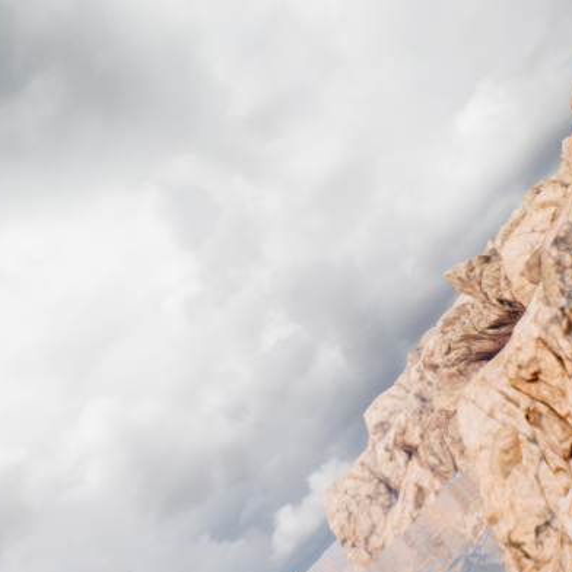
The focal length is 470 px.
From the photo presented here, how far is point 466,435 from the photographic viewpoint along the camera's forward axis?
57730 millimetres

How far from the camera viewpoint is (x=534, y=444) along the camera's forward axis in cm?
4833

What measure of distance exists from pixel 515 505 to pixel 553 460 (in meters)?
16.6

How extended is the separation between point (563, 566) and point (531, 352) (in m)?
15.1

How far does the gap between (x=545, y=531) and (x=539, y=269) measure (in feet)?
90.2

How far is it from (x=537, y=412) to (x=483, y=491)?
2246 centimetres

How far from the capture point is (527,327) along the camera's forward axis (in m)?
32.9

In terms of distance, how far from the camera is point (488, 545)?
78.0 metres

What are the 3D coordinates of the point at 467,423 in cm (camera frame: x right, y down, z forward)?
(2277, 1673, 5752)

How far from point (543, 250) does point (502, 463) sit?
30.8 meters

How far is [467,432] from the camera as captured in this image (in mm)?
57475

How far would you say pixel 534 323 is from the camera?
3235cm

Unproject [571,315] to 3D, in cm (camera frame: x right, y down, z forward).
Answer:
(1759, 173, 2765)

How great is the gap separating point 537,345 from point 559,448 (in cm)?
910

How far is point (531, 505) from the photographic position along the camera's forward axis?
49609 millimetres

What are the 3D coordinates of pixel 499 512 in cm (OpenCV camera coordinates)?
(2435, 2520, 5284)

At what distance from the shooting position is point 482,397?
55.4 metres

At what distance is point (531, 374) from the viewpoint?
110ft
